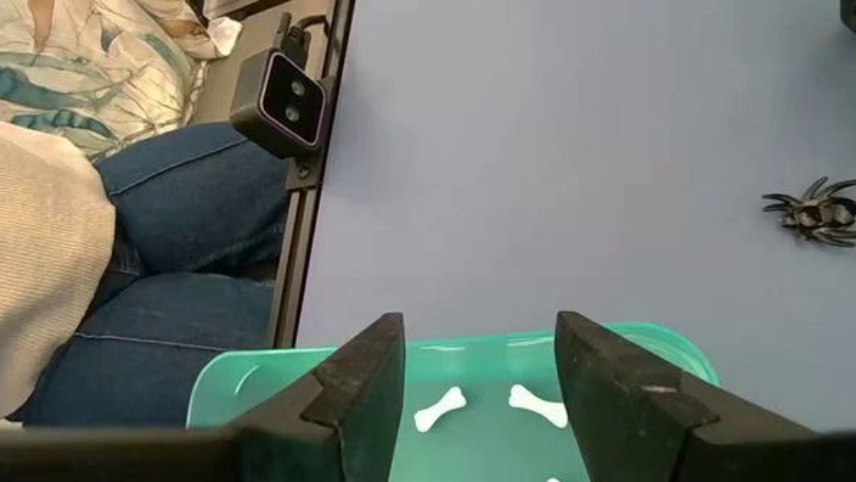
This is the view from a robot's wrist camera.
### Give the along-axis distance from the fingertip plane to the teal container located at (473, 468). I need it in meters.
0.058 meters

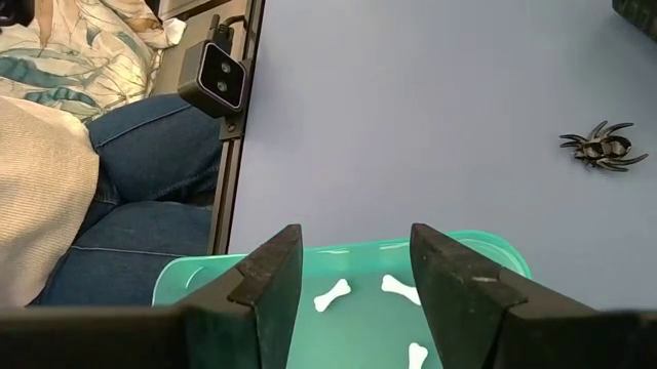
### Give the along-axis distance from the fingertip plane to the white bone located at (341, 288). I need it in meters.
0.078 meters

